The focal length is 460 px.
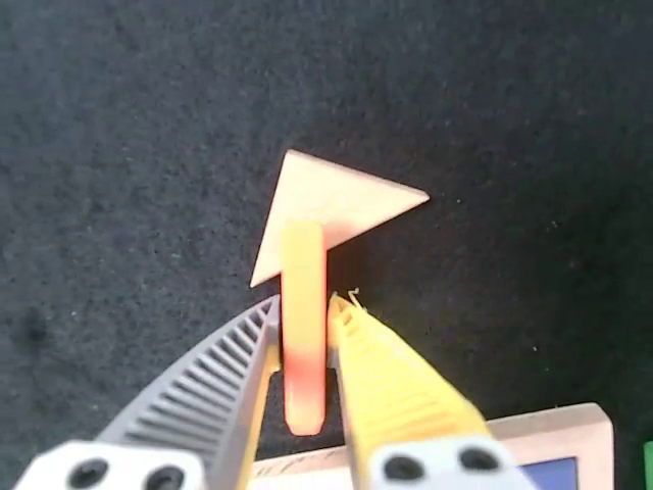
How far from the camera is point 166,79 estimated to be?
0.345 feet

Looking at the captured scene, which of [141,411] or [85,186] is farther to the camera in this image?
[85,186]

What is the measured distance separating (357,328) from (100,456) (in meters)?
0.059

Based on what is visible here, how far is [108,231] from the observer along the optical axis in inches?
4.56

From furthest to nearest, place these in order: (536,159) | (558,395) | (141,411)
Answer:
(558,395)
(536,159)
(141,411)

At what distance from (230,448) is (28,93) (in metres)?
0.090

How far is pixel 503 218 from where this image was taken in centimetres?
11.2

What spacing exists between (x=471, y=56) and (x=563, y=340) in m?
0.076

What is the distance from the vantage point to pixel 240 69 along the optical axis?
104mm

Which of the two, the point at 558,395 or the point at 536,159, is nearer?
the point at 536,159

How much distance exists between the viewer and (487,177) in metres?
0.109

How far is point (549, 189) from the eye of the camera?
0.358 ft

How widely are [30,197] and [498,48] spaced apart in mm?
113

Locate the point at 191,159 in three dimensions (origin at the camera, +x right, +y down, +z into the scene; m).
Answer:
(-0.029, -0.019, 0.110)

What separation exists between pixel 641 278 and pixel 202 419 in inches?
4.25

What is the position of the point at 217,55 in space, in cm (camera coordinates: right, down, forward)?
(-2.2, -4.0, 10.3)

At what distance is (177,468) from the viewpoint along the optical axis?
0.233 feet

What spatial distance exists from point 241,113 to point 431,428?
7.6cm

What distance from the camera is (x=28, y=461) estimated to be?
142 mm

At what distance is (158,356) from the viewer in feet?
0.420

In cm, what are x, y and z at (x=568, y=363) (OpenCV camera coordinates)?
(6.8, 3.3, 12.4)

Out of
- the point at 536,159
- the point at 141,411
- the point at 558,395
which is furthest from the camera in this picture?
the point at 558,395

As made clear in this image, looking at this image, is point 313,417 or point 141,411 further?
point 313,417
